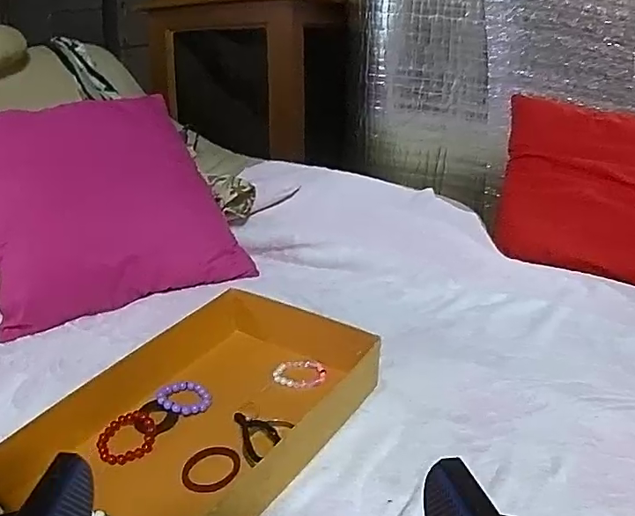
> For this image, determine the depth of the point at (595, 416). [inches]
20.4 in
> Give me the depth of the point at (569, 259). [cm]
95.0 cm
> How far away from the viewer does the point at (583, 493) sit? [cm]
41.9 cm
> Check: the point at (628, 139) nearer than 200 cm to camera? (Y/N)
Y
